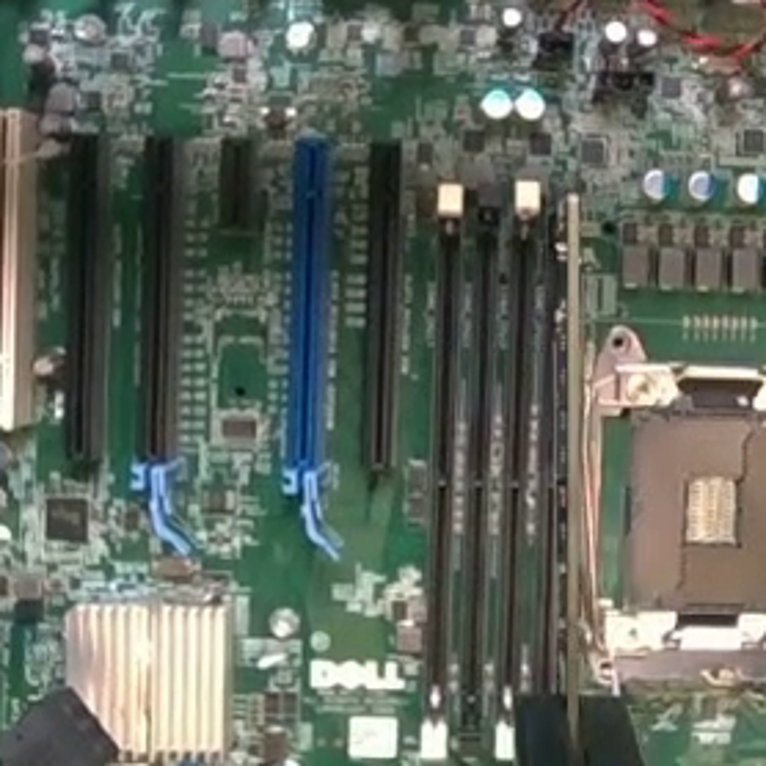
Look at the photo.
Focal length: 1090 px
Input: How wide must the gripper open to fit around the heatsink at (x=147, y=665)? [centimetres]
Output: About 4.4 cm
